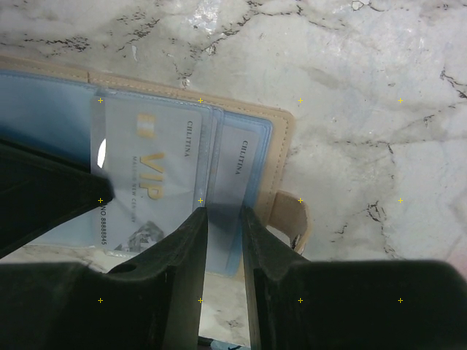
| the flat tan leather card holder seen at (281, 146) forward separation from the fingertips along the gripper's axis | 2 cm. |
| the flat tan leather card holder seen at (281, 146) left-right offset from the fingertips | Right: 3 cm. |
